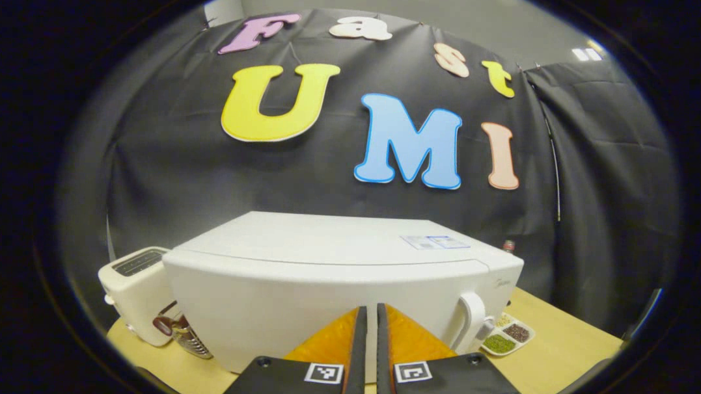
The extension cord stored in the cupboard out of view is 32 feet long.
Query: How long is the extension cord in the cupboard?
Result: 32 feet
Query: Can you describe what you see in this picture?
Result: A white microwave sits on a pale wooden table in front of your gripper, with a toaster to its left, a divided tray of food to its right, and colourful letters on a black curtain behind.
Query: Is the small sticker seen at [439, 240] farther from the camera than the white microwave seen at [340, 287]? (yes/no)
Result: Yes.
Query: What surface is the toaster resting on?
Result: The pale wooden table
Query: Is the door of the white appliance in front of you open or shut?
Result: Shut
